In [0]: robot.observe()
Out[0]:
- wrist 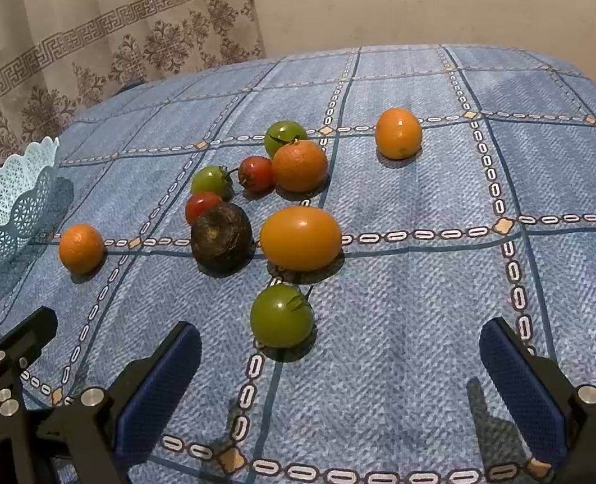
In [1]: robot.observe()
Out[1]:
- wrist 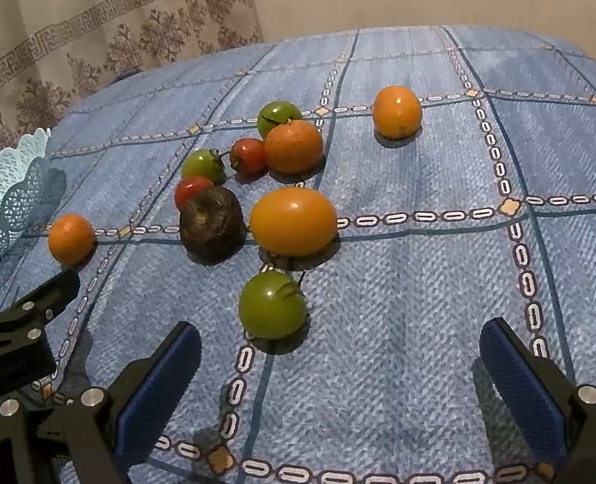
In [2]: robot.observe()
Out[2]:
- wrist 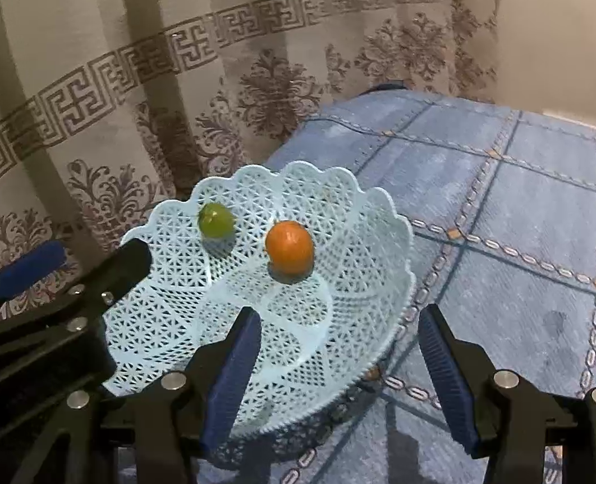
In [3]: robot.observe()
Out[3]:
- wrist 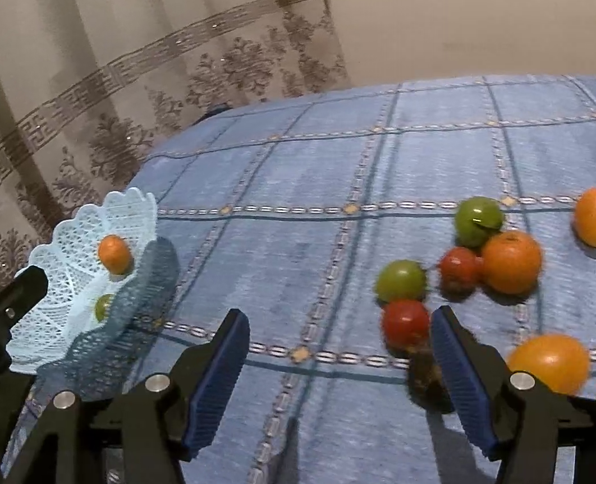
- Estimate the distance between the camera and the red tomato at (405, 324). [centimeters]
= 16.7
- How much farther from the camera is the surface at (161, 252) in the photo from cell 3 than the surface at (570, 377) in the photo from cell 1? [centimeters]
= 22.8
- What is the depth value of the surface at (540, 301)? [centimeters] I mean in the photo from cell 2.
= 18.9
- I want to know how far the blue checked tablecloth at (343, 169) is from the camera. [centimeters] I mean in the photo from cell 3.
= 31.9
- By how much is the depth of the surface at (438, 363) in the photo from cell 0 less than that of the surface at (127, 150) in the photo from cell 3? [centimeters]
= 37.6
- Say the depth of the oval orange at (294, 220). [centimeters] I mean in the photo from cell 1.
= 16.1
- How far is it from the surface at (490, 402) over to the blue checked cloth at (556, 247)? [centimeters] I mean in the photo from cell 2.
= 21.4
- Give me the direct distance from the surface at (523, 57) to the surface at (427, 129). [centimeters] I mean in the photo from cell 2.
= 75.7
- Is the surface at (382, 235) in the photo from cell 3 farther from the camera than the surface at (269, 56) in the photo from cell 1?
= No.
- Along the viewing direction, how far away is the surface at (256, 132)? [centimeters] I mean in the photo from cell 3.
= 44.6
